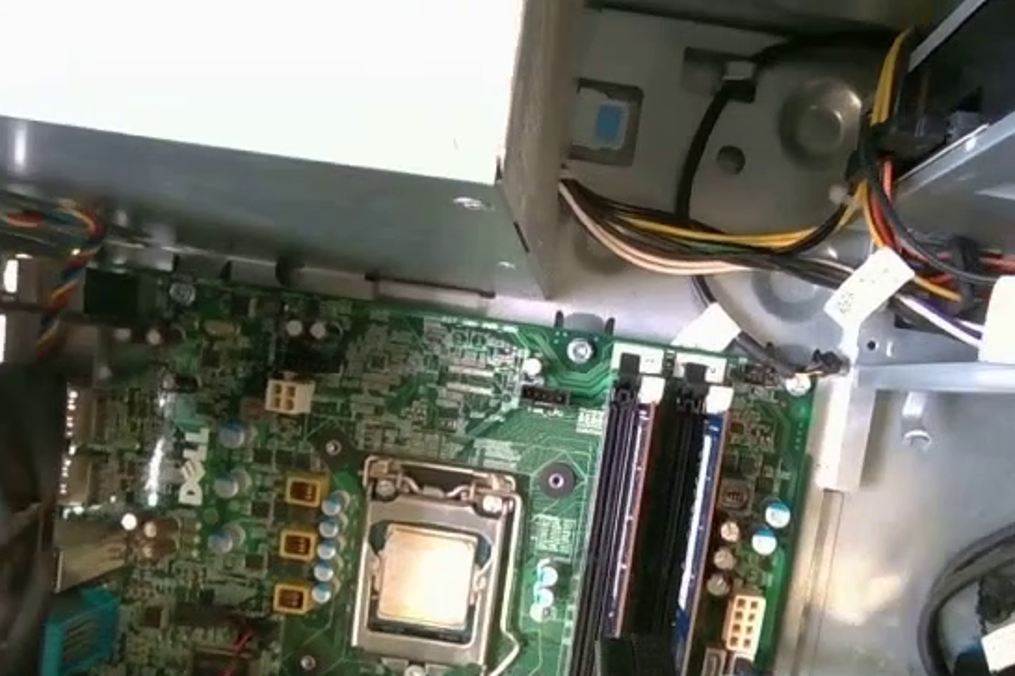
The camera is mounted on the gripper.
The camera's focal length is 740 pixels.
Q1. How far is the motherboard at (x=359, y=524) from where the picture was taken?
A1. 24.4 cm

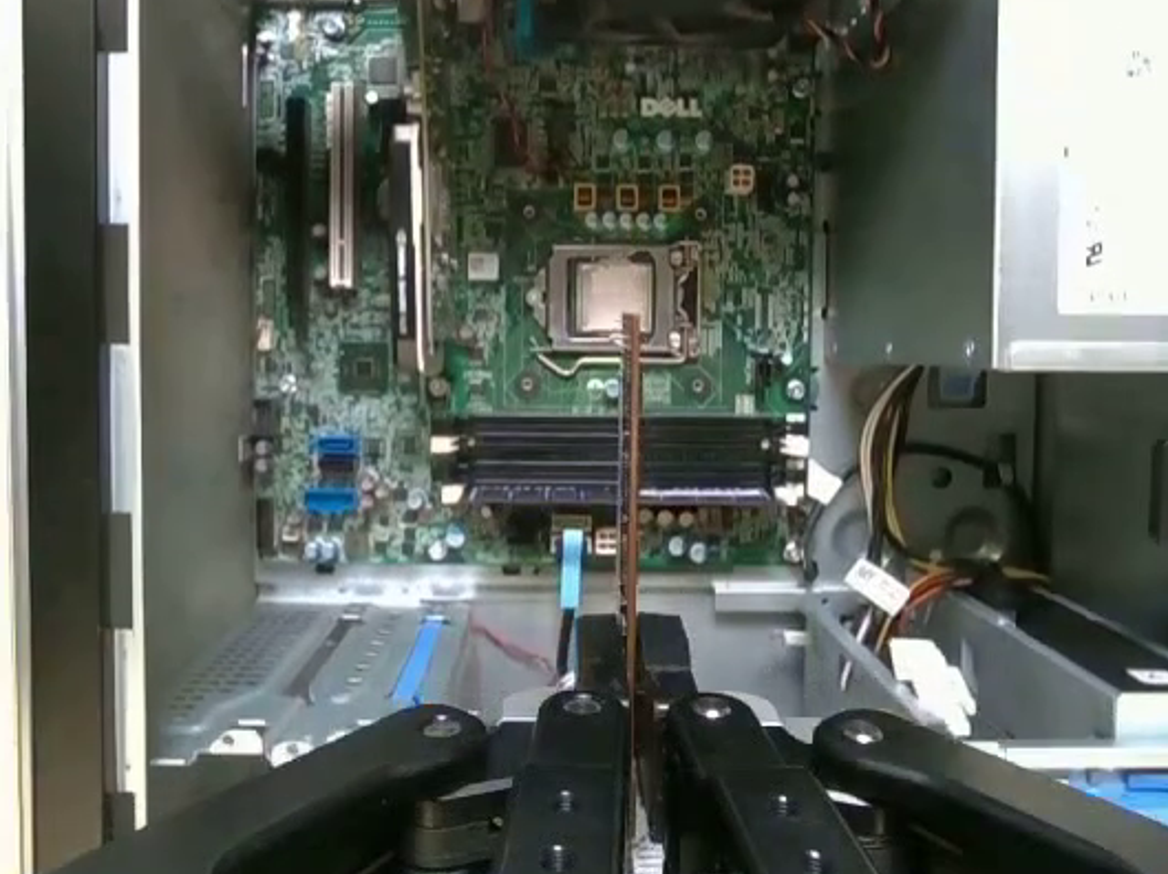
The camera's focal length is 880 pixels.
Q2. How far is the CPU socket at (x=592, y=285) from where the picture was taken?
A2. 37.9 cm

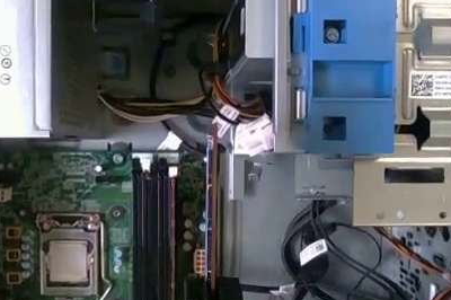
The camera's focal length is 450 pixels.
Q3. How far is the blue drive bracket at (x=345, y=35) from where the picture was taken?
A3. 20.0 cm

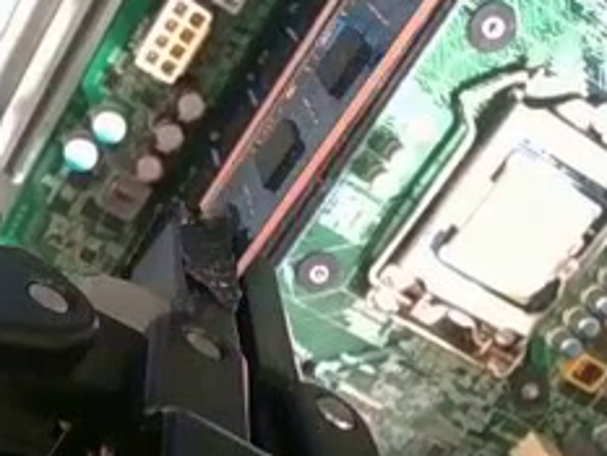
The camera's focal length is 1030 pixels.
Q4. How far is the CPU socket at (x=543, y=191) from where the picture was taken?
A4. 26.5 cm

